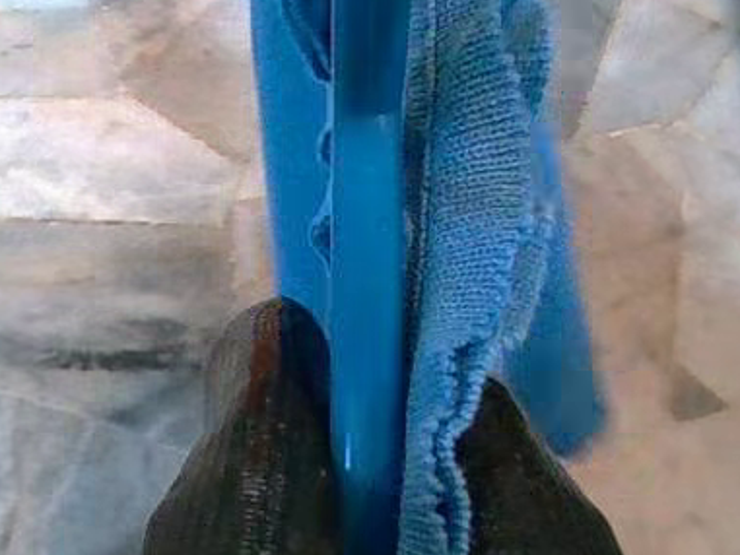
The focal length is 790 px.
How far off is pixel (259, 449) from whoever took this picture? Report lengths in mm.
63 millimetres.
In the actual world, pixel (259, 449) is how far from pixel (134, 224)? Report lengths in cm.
75.6 centimetres.
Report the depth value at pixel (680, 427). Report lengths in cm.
76.4 centimetres.
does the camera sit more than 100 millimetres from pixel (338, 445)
No.
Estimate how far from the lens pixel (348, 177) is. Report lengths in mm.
78 millimetres.
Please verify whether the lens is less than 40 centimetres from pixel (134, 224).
No.
